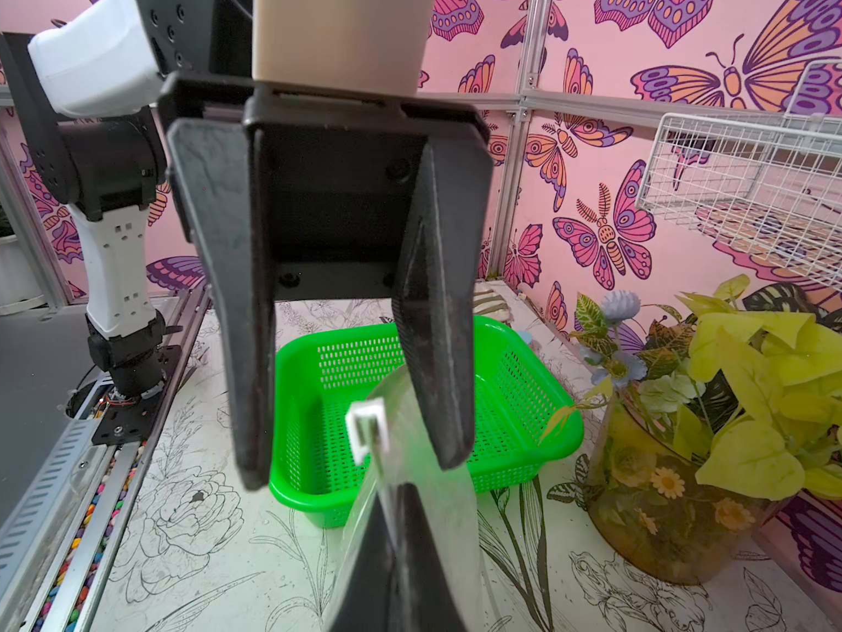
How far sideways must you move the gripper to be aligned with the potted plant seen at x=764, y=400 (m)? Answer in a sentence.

To line the gripper up with the potted plant seen at x=764, y=400, it needs to move 0.256 m to the right.

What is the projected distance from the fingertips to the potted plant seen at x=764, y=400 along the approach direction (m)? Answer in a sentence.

The forward distance from the fingertips along the gripper's pointing direction to the potted plant seen at x=764, y=400 is 0.140 m.

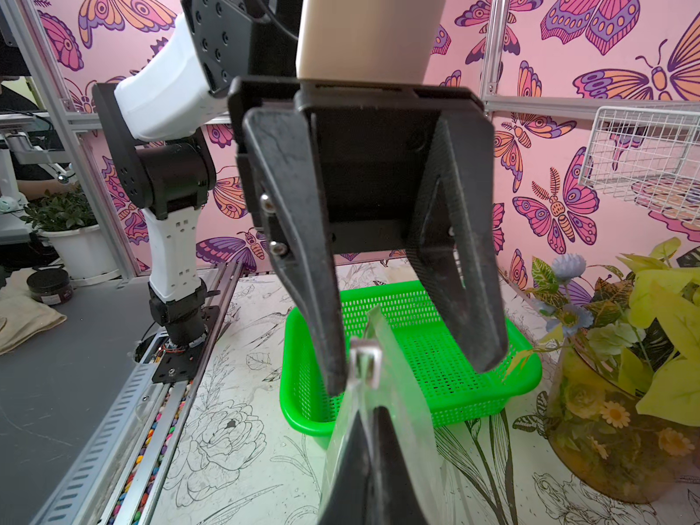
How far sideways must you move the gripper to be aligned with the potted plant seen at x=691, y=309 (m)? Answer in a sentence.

To line the gripper up with the potted plant seen at x=691, y=309, it needs to move 0.270 m to the right.

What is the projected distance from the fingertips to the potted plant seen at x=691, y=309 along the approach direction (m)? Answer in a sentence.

The forward distance from the fingertips along the gripper's pointing direction to the potted plant seen at x=691, y=309 is 0.145 m.

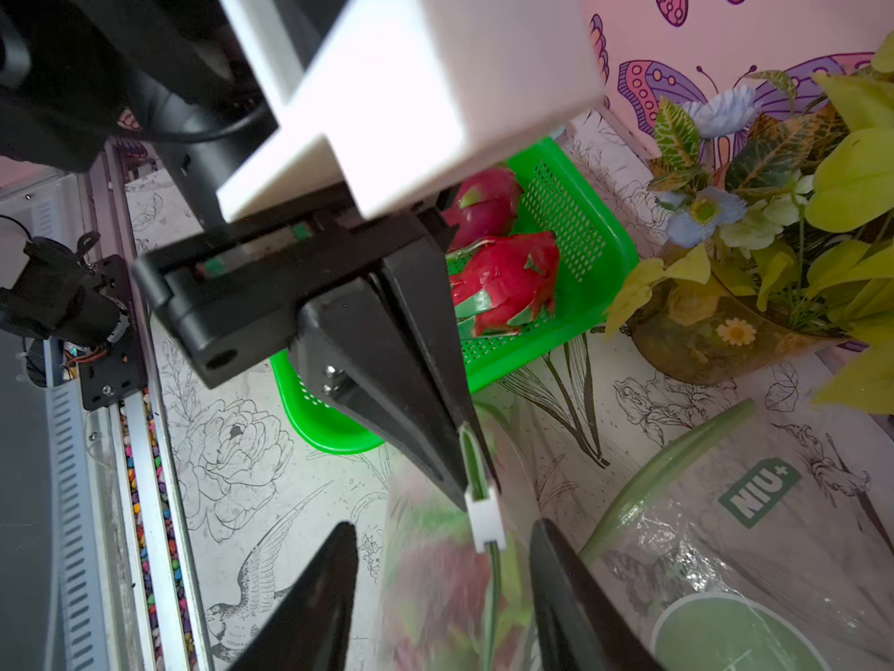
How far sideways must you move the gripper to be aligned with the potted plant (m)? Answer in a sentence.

To line the gripper up with the potted plant, it needs to move 0.242 m to the right.

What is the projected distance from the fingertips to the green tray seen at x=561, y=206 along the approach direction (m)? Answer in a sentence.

The forward distance from the fingertips along the gripper's pointing direction to the green tray is 0.398 m.

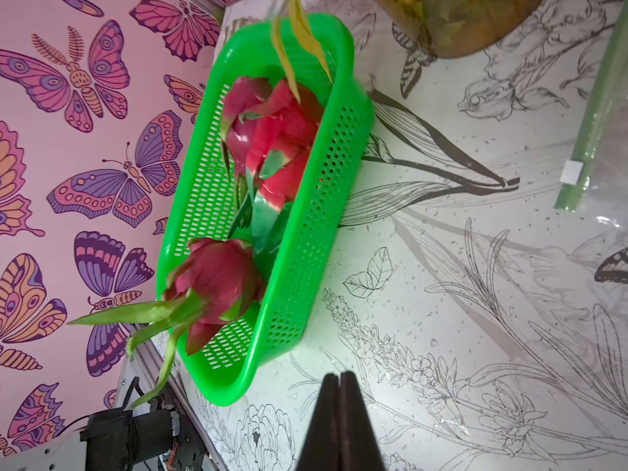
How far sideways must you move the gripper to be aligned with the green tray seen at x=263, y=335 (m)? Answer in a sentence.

To line the gripper up with the green tray seen at x=263, y=335, it needs to move 0.069 m to the left.

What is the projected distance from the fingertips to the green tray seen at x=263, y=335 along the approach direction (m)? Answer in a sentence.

The forward distance from the fingertips along the gripper's pointing direction to the green tray seen at x=263, y=335 is 0.137 m.

